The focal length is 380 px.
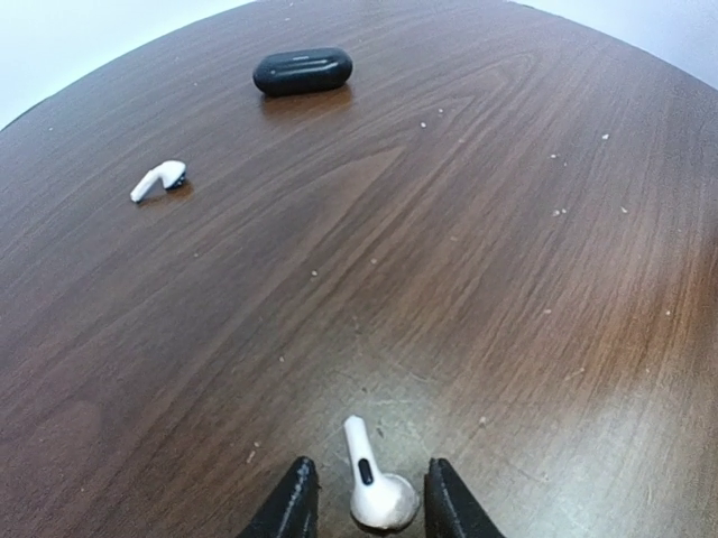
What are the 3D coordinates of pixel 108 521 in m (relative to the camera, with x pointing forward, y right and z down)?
(0.083, -0.082, 0.076)

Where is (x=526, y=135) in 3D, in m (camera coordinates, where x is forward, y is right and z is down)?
(0.198, 0.093, -0.085)

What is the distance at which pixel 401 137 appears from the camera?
0.193 metres

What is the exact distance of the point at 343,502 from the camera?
92 millimetres

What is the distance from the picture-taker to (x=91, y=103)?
10.43 inches

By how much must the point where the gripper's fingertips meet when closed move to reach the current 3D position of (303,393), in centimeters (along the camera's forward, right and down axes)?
(1.9, -2.1, -1.8)

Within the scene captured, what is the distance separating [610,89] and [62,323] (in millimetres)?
415

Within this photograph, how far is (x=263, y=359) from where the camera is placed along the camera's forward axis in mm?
119

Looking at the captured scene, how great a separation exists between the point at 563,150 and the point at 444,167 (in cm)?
7.9

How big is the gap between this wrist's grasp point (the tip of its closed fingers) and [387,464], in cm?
0.7

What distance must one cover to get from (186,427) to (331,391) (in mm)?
48

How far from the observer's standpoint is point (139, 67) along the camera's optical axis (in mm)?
307

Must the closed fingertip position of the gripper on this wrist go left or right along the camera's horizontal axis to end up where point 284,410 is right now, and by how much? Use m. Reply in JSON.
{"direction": "left", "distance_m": 0.027}

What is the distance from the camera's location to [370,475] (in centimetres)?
8.6

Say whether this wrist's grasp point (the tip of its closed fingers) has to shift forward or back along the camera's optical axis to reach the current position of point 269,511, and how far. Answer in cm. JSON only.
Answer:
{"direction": "back", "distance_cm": 2.8}

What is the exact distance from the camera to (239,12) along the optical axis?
411 millimetres

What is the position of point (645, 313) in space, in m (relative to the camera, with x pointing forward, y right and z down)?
(0.125, 0.113, 0.013)

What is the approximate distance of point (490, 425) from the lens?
104 millimetres

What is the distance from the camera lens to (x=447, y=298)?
0.132 m

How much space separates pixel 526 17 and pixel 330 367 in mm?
517

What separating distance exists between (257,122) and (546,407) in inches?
8.27

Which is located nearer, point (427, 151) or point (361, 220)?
point (361, 220)

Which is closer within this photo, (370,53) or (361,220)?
(361,220)

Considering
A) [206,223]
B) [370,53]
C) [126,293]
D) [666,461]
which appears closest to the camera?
[666,461]

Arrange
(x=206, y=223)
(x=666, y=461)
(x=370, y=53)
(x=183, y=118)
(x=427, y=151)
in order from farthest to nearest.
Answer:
(x=370, y=53) → (x=183, y=118) → (x=427, y=151) → (x=206, y=223) → (x=666, y=461)

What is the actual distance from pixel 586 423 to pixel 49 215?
0.282 meters

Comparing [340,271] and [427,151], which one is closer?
[340,271]
